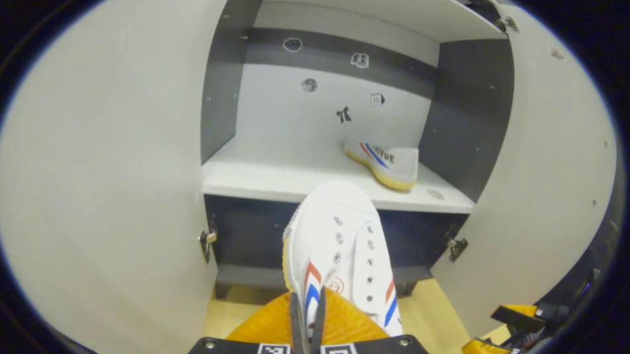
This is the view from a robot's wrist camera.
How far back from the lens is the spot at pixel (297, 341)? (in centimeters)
6.9cm.

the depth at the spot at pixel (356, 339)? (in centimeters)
6.9cm.

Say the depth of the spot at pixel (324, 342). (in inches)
2.7in.

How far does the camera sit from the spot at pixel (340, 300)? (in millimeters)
107mm.

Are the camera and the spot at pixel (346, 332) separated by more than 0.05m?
Yes.

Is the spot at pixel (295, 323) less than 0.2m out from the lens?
Yes.

